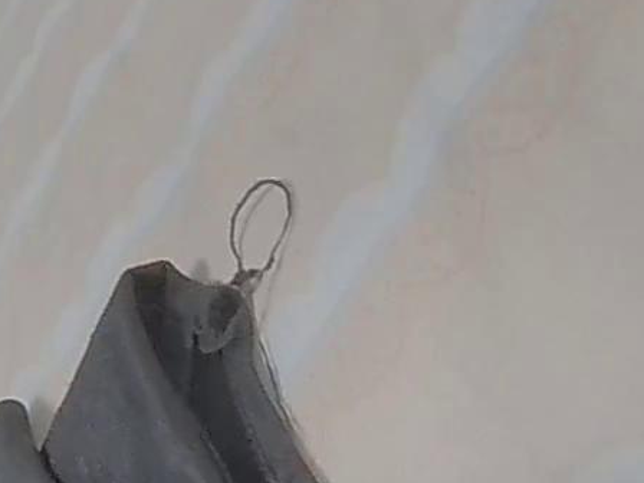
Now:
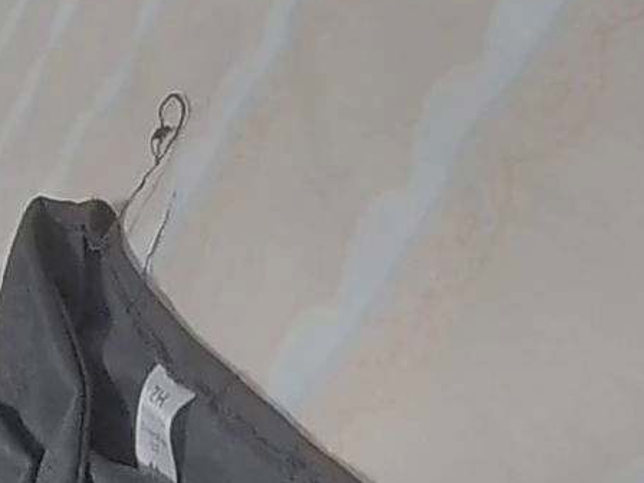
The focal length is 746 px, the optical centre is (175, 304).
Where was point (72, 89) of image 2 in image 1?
[103, 182]
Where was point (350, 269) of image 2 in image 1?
out of view
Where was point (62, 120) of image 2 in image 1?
[90, 220]
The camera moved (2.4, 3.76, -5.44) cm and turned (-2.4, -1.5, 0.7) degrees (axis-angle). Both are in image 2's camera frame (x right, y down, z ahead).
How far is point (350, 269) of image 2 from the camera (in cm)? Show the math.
Match in image 1: out of view, so can't triangulate
Depth by eye ≈ 15.4 cm
